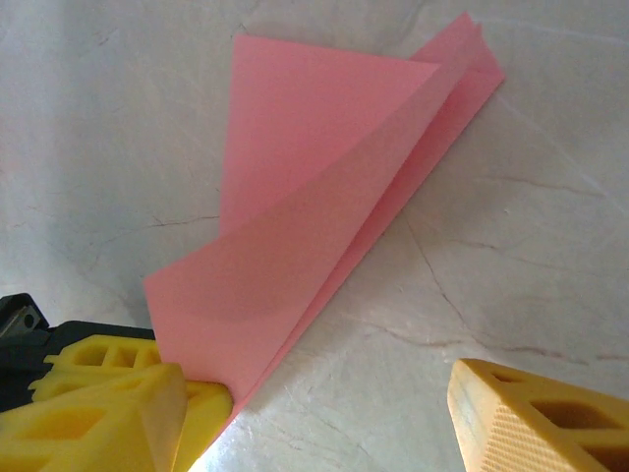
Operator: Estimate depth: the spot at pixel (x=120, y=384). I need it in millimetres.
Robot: 79 millimetres.
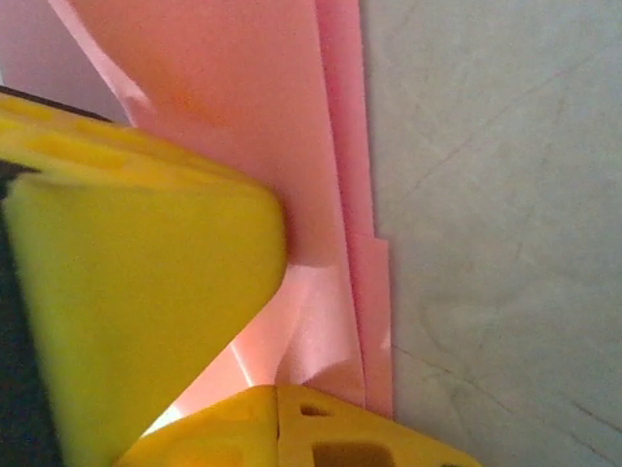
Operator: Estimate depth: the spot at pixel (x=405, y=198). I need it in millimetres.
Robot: 67 millimetres.
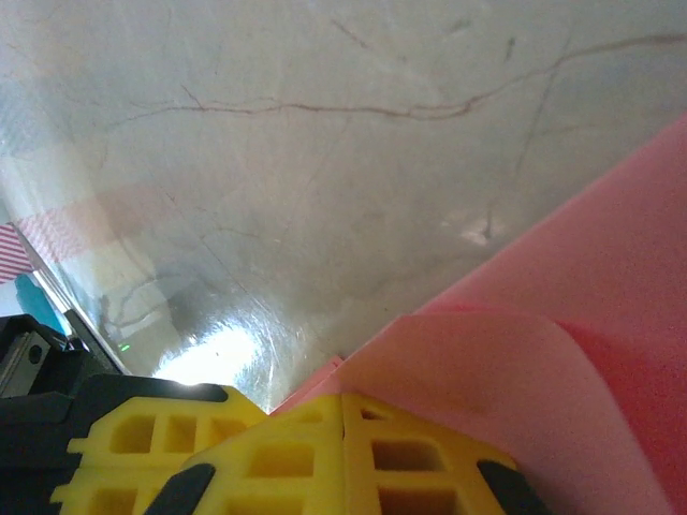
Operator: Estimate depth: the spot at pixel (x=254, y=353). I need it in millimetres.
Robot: 123 millimetres.
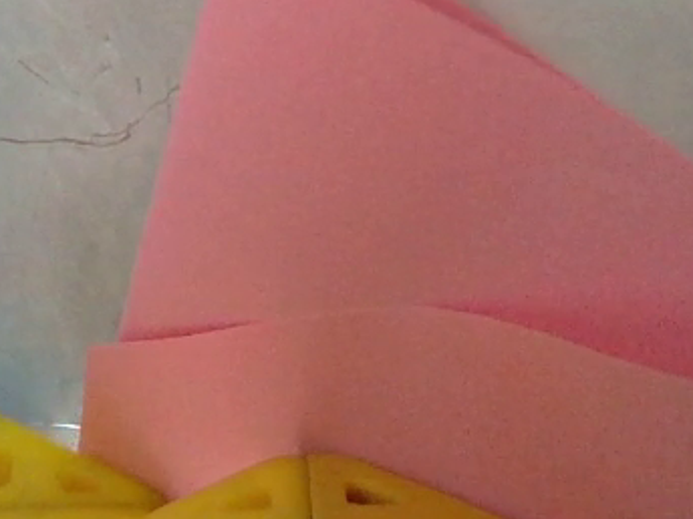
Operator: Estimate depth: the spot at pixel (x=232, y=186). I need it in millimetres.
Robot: 82 millimetres.
